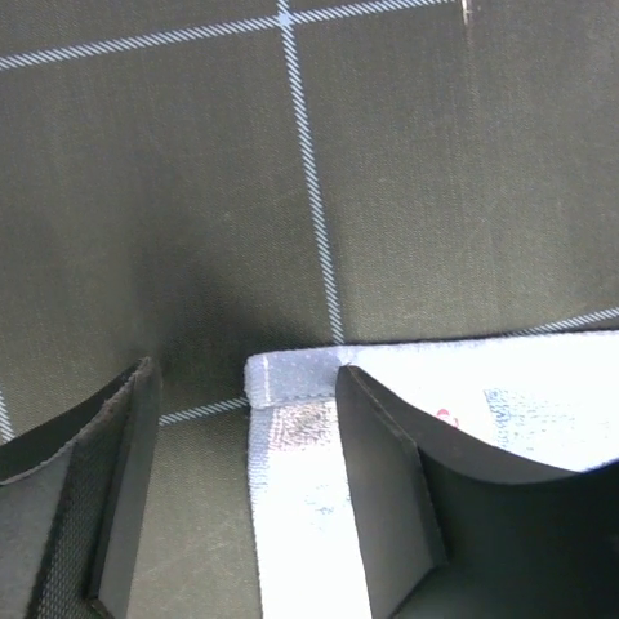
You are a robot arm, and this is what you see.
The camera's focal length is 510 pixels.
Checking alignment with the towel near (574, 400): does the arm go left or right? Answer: Right
